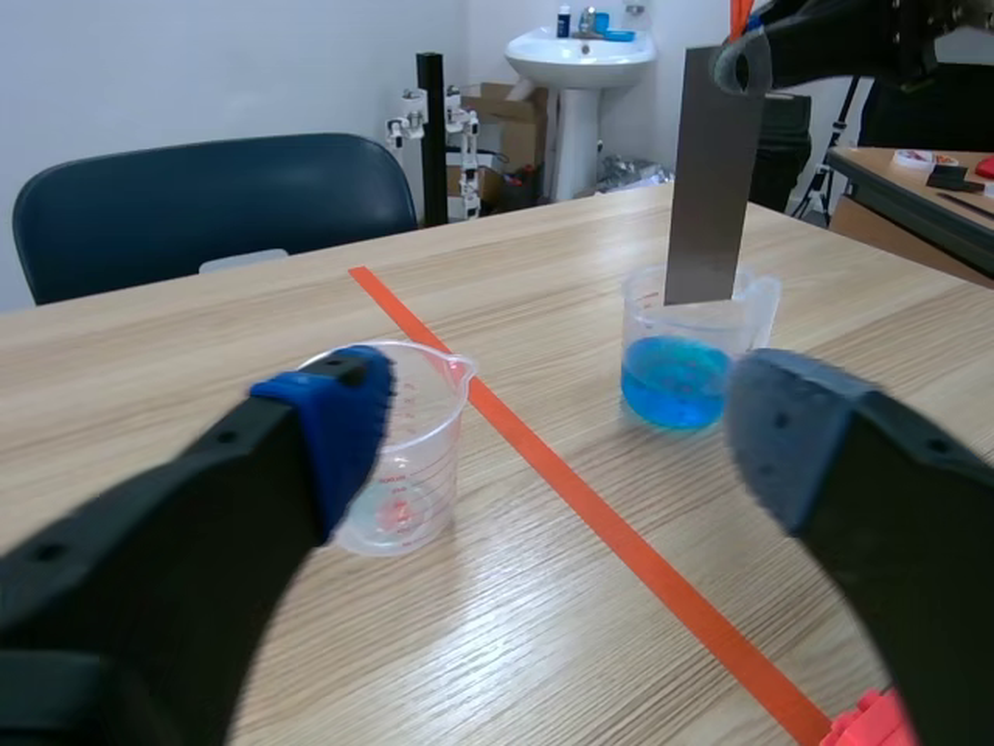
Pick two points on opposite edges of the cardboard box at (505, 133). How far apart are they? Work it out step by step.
Actual size ≈ 37.4 cm
Edges: (505, 84), (505, 171)
Apparent size = 171 - 84 = 87 px
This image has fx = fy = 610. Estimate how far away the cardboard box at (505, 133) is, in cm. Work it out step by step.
Depth = focal length * actual size / apparent size = 610 * 37.4 / 87 = 262.2 cm
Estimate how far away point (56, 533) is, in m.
0.07
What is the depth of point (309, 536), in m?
0.10
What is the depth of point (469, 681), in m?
0.27
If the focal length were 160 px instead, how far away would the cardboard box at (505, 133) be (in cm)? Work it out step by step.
Depth = focal length * actual size / apparent size = 160 * 37.4 / 87 = 68.8 cm
